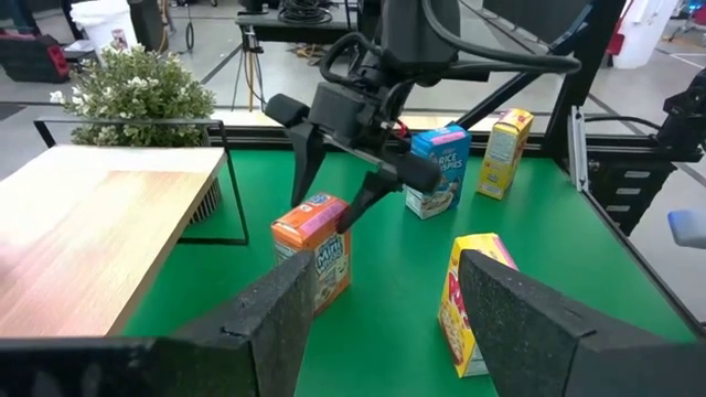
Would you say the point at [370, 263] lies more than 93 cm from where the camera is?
No
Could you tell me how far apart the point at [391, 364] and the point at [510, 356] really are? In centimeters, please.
About 30.4 cm
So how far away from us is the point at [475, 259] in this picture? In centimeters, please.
About 9.6 cm
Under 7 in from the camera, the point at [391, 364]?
No
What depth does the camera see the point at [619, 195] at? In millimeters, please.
About 719 mm
